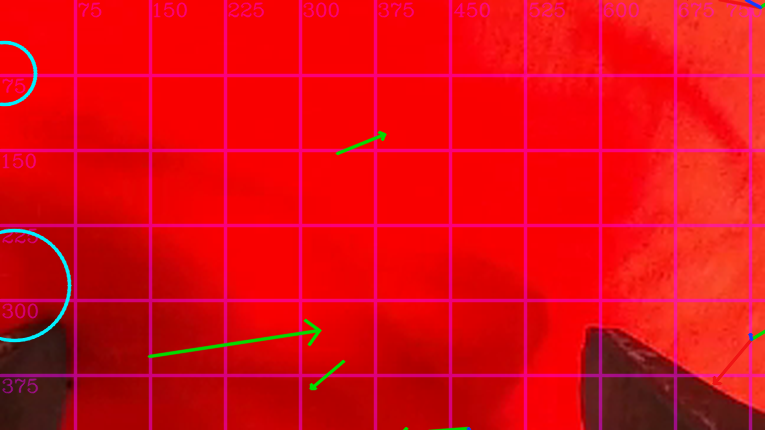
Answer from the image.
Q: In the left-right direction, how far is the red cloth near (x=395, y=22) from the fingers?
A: Right 1.2 cm
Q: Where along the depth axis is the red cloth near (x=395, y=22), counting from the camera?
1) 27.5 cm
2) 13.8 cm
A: 2
